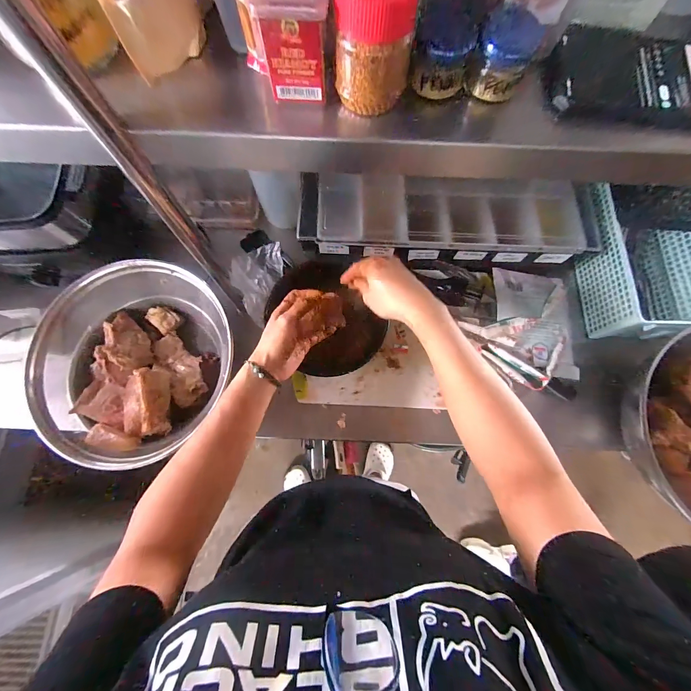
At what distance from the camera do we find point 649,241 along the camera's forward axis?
55.9 cm

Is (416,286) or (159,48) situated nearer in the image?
(159,48)

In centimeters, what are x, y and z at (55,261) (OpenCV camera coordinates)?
(-49.3, -14.3, 54.2)

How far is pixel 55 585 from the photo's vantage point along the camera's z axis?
56.2 centimetres

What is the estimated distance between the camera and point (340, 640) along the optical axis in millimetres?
208

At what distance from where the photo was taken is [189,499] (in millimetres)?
334

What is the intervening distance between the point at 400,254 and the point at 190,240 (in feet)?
1.068

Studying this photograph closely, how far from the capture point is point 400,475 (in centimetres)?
131.7

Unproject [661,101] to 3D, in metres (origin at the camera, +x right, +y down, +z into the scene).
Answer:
(0.246, -0.190, 0.249)

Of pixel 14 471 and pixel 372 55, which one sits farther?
pixel 14 471

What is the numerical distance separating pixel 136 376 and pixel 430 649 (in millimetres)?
432

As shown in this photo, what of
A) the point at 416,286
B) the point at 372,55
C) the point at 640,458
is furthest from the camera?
the point at 640,458

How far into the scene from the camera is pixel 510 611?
0.215 m

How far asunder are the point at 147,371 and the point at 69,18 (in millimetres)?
341

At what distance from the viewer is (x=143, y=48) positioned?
0.240 metres

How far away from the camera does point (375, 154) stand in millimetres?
531

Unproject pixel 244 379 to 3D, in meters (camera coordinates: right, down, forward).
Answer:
(-0.120, 0.041, 0.380)

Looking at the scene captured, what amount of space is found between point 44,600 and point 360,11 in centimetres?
90.1

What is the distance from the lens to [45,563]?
1.242 m

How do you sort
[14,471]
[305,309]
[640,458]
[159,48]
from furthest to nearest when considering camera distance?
[14,471], [640,458], [305,309], [159,48]

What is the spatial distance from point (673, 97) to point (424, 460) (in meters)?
1.254

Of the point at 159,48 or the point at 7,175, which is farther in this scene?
the point at 7,175
